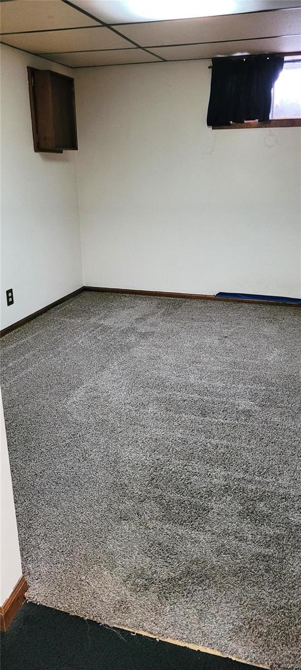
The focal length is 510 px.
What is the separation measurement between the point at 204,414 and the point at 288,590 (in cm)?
119

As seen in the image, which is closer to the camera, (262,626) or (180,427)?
(262,626)

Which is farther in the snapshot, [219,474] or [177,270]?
[177,270]

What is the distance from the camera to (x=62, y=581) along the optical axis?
171 cm

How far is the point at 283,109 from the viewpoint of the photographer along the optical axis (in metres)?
4.29

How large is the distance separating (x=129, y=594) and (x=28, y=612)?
32 cm

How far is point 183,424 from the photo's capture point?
8.79 feet

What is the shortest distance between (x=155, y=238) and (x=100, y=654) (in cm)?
394

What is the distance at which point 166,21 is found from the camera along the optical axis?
3039mm

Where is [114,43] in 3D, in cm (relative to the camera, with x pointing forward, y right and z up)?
(363, -26, 208)

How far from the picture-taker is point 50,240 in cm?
458

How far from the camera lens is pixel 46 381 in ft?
10.5

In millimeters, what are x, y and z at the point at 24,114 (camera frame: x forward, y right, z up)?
(4035, -1002, 1746)

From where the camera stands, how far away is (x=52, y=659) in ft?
4.80

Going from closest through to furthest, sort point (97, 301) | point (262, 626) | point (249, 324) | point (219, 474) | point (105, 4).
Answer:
point (262, 626)
point (219, 474)
point (105, 4)
point (249, 324)
point (97, 301)

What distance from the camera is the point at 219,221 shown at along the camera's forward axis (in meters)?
4.70

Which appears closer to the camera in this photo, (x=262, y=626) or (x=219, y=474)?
(x=262, y=626)

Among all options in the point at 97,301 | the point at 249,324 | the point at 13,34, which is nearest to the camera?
the point at 13,34

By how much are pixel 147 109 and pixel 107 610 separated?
419cm

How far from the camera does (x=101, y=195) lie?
4.98 m

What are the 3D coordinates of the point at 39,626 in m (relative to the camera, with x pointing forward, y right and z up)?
(1.56, -0.34, -0.90)

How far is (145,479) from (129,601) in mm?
637

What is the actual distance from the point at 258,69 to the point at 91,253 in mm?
2258
